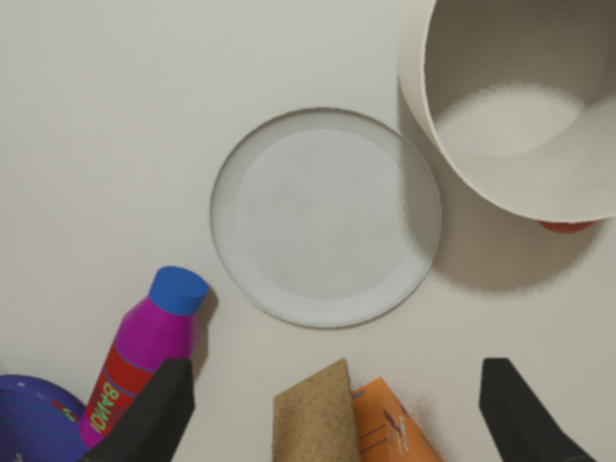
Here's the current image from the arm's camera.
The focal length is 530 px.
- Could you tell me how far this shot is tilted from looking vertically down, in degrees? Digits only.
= 20
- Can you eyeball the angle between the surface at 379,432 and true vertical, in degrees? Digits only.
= 0
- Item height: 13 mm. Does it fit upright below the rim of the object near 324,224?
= no
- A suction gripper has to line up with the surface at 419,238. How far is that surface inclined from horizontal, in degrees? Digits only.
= 20
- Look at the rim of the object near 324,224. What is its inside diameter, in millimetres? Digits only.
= 131
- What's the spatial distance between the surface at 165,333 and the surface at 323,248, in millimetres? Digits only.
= 101
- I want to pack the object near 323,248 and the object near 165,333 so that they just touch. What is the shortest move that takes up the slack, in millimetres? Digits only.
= 12
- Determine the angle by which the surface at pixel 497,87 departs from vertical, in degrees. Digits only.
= 90
